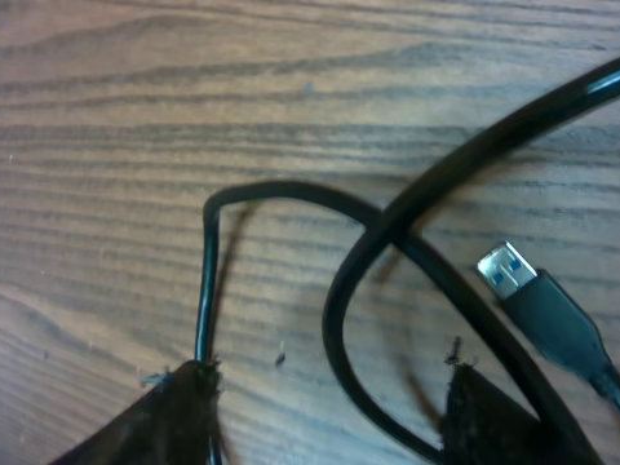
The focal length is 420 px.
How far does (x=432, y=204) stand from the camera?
128 mm

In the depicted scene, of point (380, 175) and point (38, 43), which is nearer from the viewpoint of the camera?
point (380, 175)

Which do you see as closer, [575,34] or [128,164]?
[575,34]

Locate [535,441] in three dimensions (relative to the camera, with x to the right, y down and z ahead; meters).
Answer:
(0.033, 0.030, 0.059)

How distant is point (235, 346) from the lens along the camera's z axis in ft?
0.503

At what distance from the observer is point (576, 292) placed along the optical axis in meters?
0.116

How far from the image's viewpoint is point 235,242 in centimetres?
15.2

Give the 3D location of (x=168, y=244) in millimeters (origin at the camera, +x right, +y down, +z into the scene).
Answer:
(-53, 5, 161)

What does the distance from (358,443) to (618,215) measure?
0.352 feet

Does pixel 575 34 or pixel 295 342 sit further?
pixel 295 342

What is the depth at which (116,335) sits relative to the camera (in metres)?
0.171

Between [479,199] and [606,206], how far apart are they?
0.113ft

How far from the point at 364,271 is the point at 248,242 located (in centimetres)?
4.3

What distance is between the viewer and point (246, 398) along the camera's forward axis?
0.502ft

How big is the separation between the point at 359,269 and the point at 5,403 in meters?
0.172

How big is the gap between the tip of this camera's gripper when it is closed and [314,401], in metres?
0.055

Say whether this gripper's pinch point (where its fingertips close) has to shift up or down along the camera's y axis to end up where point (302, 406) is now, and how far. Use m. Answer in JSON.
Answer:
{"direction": "down", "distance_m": 0.026}

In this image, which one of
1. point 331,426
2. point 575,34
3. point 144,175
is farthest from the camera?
point 144,175

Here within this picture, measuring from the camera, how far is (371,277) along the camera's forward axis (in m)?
0.136

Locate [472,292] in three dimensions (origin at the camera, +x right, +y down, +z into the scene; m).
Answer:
(0.049, 0.018, 0.124)

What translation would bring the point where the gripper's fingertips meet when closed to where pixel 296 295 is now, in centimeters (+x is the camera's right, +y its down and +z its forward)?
(-1.0, -1.3, 5.0)

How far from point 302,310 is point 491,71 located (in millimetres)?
97

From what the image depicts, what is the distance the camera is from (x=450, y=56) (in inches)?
4.93

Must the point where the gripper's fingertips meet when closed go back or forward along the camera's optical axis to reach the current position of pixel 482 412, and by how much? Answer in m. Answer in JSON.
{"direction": "back", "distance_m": 0.021}

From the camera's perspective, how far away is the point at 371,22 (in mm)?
133

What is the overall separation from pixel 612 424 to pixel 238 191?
13.7cm

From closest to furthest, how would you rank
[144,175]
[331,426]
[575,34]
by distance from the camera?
[575,34] → [331,426] → [144,175]
